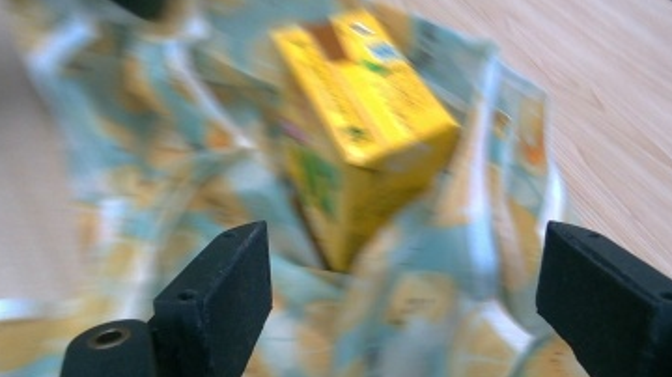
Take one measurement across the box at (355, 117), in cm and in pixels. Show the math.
Real size ≈ 7.4 cm
Endpoints: (311, 24), (399, 208)
Size in the image = √((399 − 311)² + (208 − 24)²) = 204 px
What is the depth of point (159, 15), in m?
0.20
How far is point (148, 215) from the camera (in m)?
0.21
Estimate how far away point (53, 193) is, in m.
0.22
